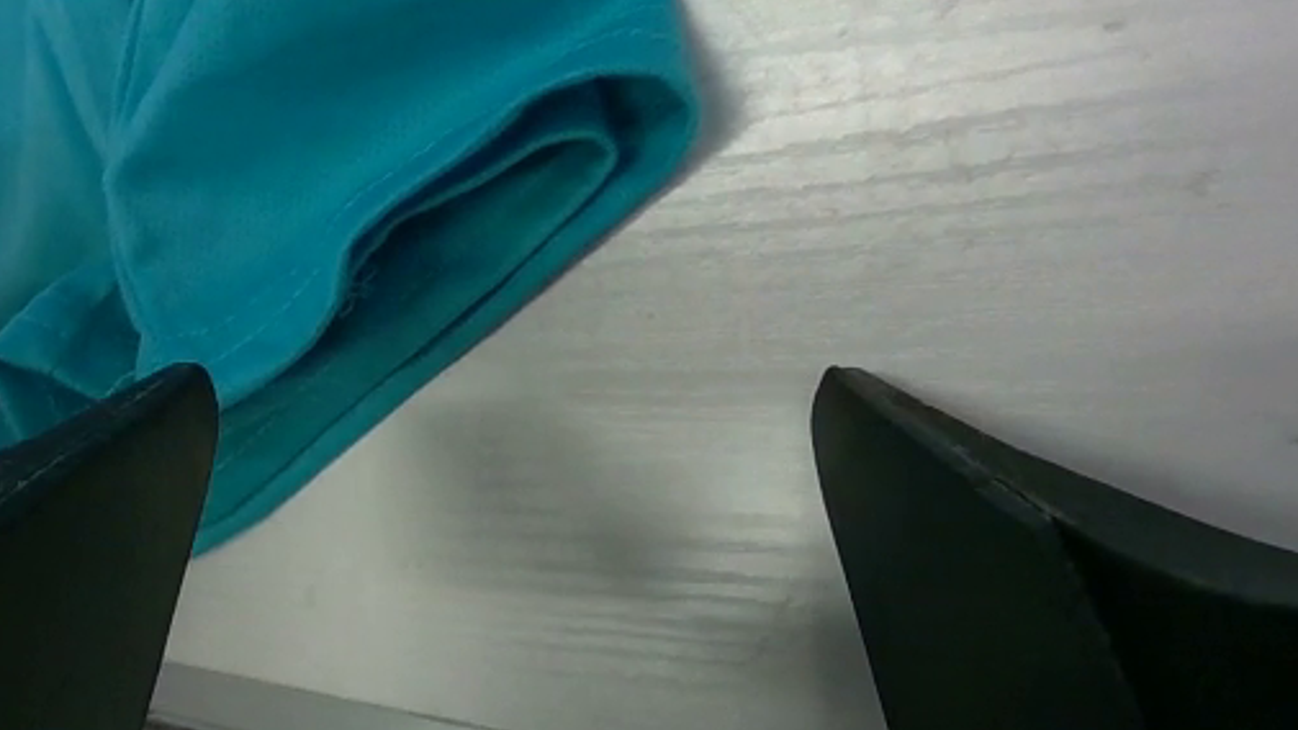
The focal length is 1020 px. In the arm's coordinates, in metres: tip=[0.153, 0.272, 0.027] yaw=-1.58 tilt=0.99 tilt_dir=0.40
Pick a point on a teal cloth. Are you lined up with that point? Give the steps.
Teal cloth: pixel (291, 68)
Spot straight below the gripper: (577, 379)
Gap right in the image ≈ -0.045 m
Gap up in the image ≈ 0.054 m
Image right, in the arm's axes = (cos(yaw), sin(yaw)) = (cos(-1.58), sin(-1.58)) = (-0.009, -1.000)
Image up, in the arm's axes = (-sin(yaw), cos(yaw)) = (1.000, -0.009)
Move = gap right × image right + gap up × image up = -0.045 × (-0.009, -1.000) + 0.054 × (1.000, -0.009) = (0.054, 0.045) m
Target = tip + move = (0.153, 0.272) + (0.054, 0.045) = (0.207, 0.317) m
Distance to move = √(0.054² + 0.045²) = 0.070 m
Lined up (within 0.02 m)? 0.070 ≥ 0.02, so no
